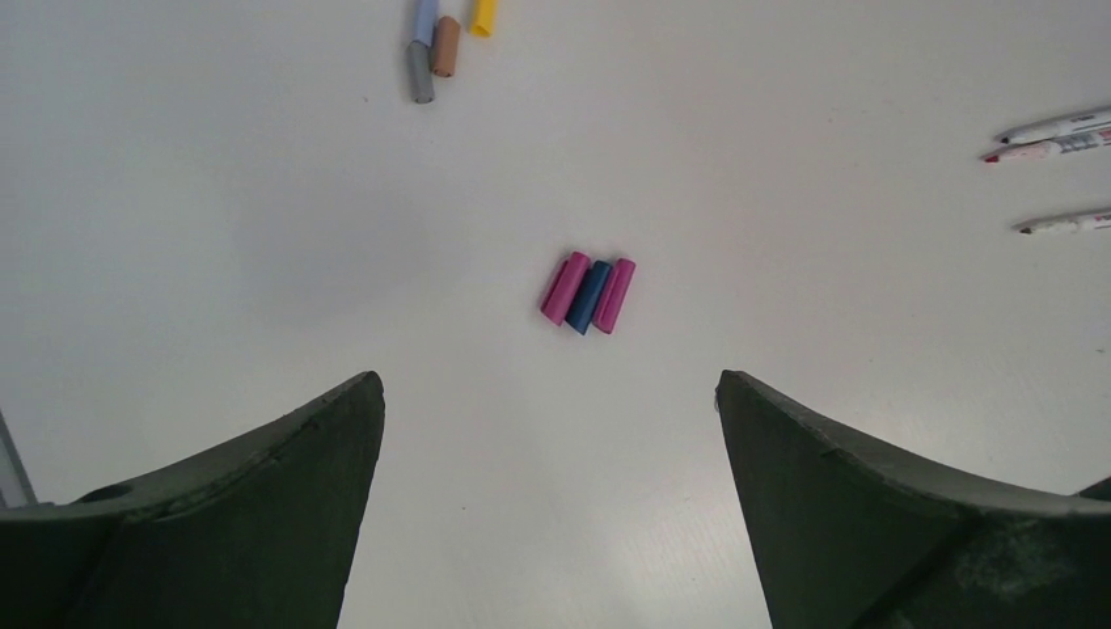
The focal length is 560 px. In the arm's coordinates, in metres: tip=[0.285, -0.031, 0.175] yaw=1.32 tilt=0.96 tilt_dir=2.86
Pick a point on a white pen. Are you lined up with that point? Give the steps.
White pen: at (1067, 123)
Going straight down, the gripper lands at: (540, 371)
Gap right in the image ≈ 0.315 m
Gap up in the image ≈ 0.147 m
Image right, in the arm's axes = (cos(yaw), sin(yaw)) = (cos(1.32), sin(1.32)) = (0.248, 0.969)
Image up, in the arm's axes = (-sin(yaw), cos(yaw)) = (-0.969, 0.248)
Move = gap right · image right + gap up · image up = 0.315 · (0.248, 0.969) + 0.147 · (-0.969, 0.248) = (-0.064, 0.342) m
New position = tip + move = (0.285, -0.031) + (-0.064, 0.342) = (0.221, 0.311) m
Distance to move = √((-0.064)² + 0.342²) = 0.348 m
Lined up (within 0.02 m)? 0.348 ≥ 0.02, so no
